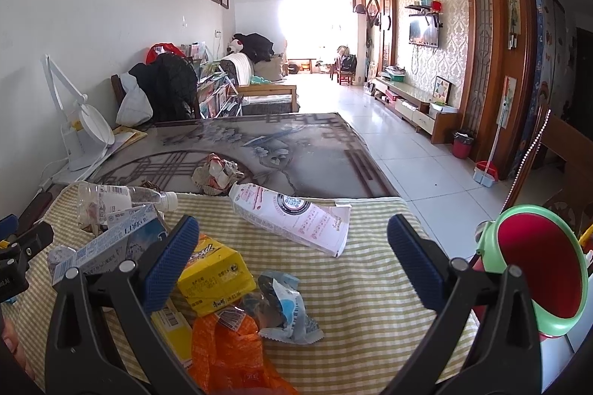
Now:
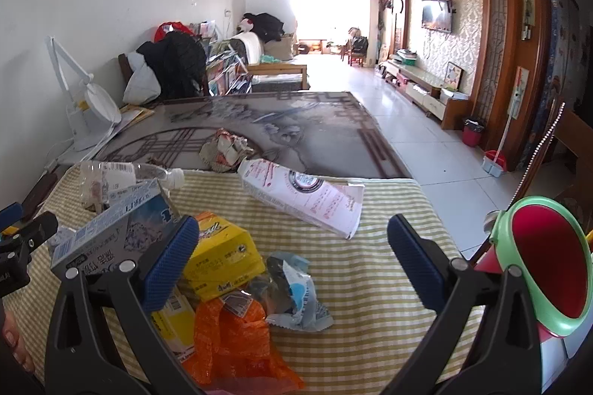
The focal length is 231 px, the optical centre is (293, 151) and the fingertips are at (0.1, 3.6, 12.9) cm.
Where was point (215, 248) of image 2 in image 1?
[209, 268]
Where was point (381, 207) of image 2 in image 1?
[368, 225]
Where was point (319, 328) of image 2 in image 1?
[310, 341]
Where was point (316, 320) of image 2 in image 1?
[307, 333]
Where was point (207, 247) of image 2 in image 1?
[202, 266]
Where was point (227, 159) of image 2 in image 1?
[218, 183]
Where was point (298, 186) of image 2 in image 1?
[287, 208]
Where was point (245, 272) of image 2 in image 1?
[237, 289]
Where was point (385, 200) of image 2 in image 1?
[372, 219]
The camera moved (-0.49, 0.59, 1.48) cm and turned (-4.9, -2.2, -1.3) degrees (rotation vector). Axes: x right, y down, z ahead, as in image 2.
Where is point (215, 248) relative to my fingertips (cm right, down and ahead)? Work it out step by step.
In image 1: (209, 268)
Lens distortion: too large to triangulate
Depth by eye ~ 13.9 cm
Right of the camera ~ -5.2 cm
Down from the camera ~ 6.5 cm
From the fingertips = (right, down, depth) - fingertips = (-5.2, 6.5, 13.9) - (0.1, 3.6, 12.9) = (-5.3, 2.9, 1.0) cm
Between the fingers? no
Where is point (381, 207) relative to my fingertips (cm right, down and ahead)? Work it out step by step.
In image 1: (368, 225)
Lens distortion: small
With the camera's turn undone = (368, 225) rotated by (4.9, 2.2, 1.3) degrees = (375, 206)
Shift in x = 375 - 381 = -6 px, too small to triangulate
Depth by eye ~ 30.0 cm
Right of the camera ~ 12.4 cm
Down from the camera ~ 7.8 cm
From the fingertips = (right, down, depth) - fingertips = (12.4, 7.8, 30.0) - (0.1, 3.6, 12.9) = (12.3, 4.2, 17.1) cm
Between the fingers? no
